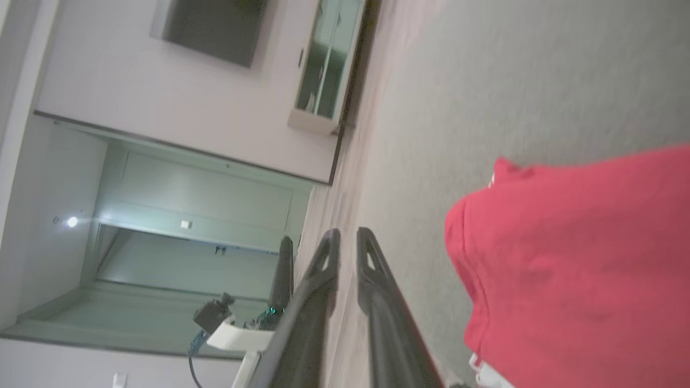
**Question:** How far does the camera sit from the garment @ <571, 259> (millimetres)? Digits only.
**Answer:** 137

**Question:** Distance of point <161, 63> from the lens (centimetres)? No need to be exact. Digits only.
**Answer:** 196

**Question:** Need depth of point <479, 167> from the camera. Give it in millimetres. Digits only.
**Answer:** 252

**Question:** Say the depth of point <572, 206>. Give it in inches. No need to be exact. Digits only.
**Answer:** 5

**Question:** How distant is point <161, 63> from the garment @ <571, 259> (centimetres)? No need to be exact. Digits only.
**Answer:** 264

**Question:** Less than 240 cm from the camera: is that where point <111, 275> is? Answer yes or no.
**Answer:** No.

